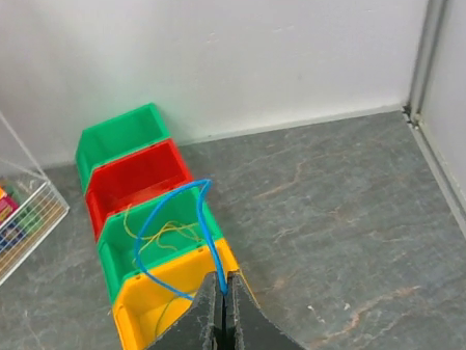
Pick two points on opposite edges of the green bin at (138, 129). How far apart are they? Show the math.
Physical size: about 17.9 cm
Edge pixels: (77, 166), (158, 113)
Size in the image = sqrt((158 - 77)^2 + (166 - 113)^2) = 97 px
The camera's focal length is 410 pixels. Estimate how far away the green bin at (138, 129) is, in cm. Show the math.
Distance = focal length * physical size / size in the image = 410 * 17.9 / 97 = 75.7 cm
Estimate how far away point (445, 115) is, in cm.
67.3
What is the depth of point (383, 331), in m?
0.510
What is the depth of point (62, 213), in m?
0.727
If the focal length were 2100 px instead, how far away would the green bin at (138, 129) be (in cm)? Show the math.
Distance = focal length * physical size / size in the image = 2100 * 17.9 / 97 = 387.5 cm
